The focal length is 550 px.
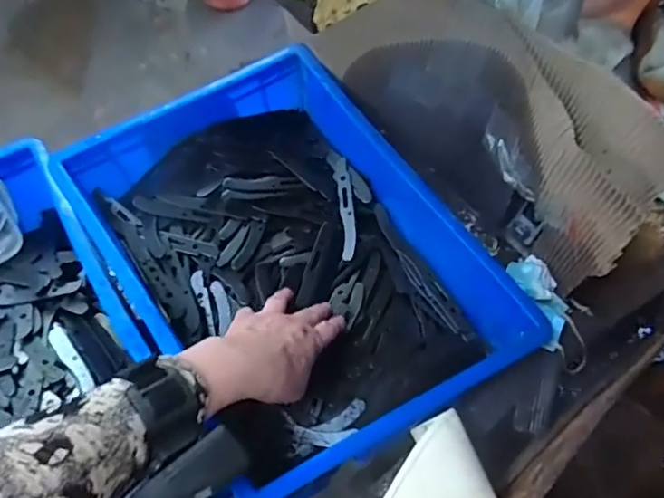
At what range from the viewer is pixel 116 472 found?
0.321 metres

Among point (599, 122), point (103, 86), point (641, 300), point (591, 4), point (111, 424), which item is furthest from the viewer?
point (103, 86)

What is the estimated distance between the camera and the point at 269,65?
61.0 cm

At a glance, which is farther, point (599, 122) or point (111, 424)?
point (599, 122)

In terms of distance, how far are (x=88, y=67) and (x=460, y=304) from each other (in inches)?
58.07

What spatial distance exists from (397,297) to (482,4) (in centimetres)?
29.9

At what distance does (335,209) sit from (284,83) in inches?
6.34

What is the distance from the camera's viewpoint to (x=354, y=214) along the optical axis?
2.028 ft

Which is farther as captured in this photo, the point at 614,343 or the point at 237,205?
the point at 237,205

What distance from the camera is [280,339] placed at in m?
0.441

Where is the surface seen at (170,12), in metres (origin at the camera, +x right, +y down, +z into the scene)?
(-0.494, -0.726, 1.689)

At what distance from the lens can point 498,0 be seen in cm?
38.3

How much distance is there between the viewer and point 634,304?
20.01 inches

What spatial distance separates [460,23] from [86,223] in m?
0.380

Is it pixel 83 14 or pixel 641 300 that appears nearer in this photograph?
pixel 641 300

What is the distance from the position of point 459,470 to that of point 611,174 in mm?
231

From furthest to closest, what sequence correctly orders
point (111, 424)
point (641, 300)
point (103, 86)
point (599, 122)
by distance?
point (103, 86) → point (641, 300) → point (599, 122) → point (111, 424)

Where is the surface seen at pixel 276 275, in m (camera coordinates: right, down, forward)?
(-0.059, 0.029, 0.592)

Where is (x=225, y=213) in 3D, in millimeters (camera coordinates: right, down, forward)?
(-118, -39, 606)

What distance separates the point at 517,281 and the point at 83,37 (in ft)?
5.172

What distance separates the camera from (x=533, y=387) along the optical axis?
1.695 feet

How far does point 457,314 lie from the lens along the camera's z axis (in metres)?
0.570

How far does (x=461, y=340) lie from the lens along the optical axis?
555 millimetres
